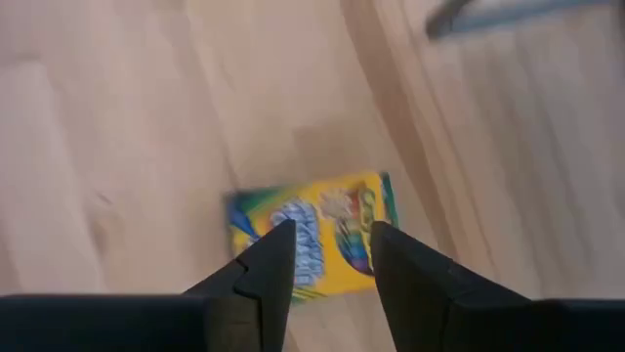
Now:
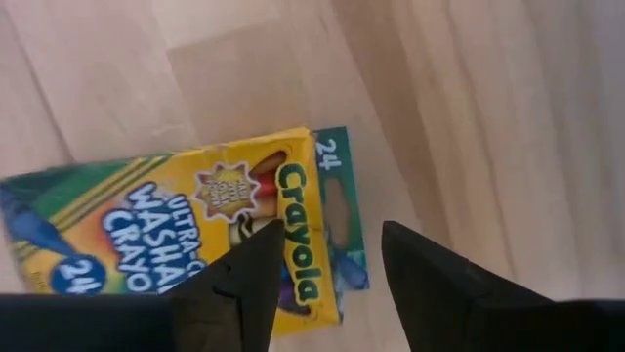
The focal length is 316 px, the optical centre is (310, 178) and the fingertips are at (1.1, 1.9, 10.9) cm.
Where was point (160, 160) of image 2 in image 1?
[302, 185]
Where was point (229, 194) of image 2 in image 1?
[335, 204]
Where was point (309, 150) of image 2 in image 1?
[377, 180]
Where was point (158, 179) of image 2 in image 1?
[300, 195]
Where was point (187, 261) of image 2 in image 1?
[311, 241]
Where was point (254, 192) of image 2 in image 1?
[347, 204]
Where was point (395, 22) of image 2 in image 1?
[411, 115]
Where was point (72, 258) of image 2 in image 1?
[253, 237]
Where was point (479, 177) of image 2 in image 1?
[467, 205]
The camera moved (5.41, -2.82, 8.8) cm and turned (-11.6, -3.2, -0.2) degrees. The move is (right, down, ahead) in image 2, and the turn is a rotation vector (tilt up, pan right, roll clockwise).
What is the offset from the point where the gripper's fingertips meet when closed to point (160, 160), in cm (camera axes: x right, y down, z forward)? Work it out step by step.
Match in image 1: (302, 185)
Lens distortion: small
Corrected for the turn = (302, 185) rotated by (11.6, 3.2, 0.2) degrees = (320, 120)
Parallax in x = 320 − 160 = 160 px
Pixels from centre = 320 − 310 = 10 px
Depth = (focal length × move right − pixels from centre × move ahead) / parallax = (316 × 5.41 − 10 × 8.8) / 160 = (1709.56 − 88) / 160 = 1621.56 / 160 = 10.1 cm
Right of the camera = (x − centre x) × depth / focal length = (160 − 310) × 10.1 / 316 = -4.8 cm
Down from the camera = (y − centre y) × depth / focal length = (160 − 178) × 10.1 / 316 = -0.6 cm
Offset = (right, down, depth) − fingertips = (-4.8, -0.6, 10.1) − (1.1, 1.9, 10.9) = (-5.9, -2.5, -0.8) cm
If I closed now, would that point be between the fingertips? no
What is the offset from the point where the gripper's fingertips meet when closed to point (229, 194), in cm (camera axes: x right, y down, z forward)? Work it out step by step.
Match in image 1: (335, 204)
Lens distortion: small
Corrected for the turn = (335, 204) rotated by (11.6, 3.2, 0.2) degrees = (353, 140)
Parallax in x = 353 − 229 = 124 px
Pixels from centre = 353 − 310 = 43 px
Depth = (focal length × move right − pixels from centre × move ahead) / parallax = (316 × 5.41 − 43 × 8.8) / 124 = (1709.56 − 378.4) / 124 = 1331.16 / 124 = 10.7 cm
Right of the camera = (x − centre x) × depth / focal length = (229 − 310) × 10.7 / 316 = -2.7 cm
Down from the camera = (y − centre y) × depth / focal length = (194 − 178) × 10.7 / 316 = 0.5 cm
Offset = (right, down, depth) − fingertips = (-2.7, 0.5, 10.7) − (1.1, 1.9, 10.9) = (-3.8, -1.4, -0.2) cm
If I closed now, would that point be between the fingertips? maybe
